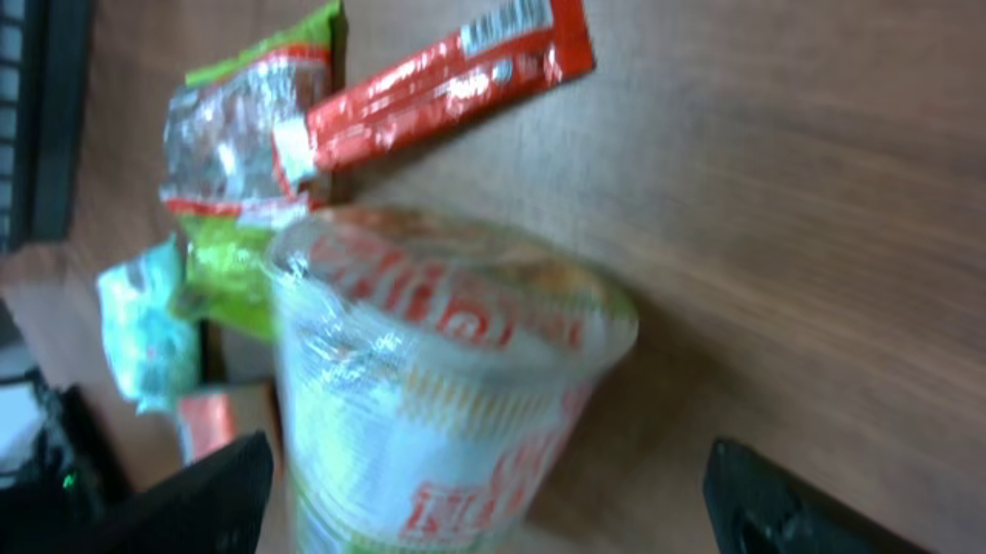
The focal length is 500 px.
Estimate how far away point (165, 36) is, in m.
0.363
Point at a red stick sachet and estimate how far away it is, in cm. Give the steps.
Location: (518, 51)
Endpoints: (415, 53), (445, 127)
Apparent span = √((445 - 415)² + (127 - 53)²) = 80 px
Actual span ≈ 2.9 cm
Depth = focal length × actual span / apparent span = 500 × 2.9 / 80 = 18.1 cm
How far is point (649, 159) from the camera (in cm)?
15.1
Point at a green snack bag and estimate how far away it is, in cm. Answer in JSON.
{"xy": [231, 205], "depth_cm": 25.8}
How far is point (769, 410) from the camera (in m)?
0.133
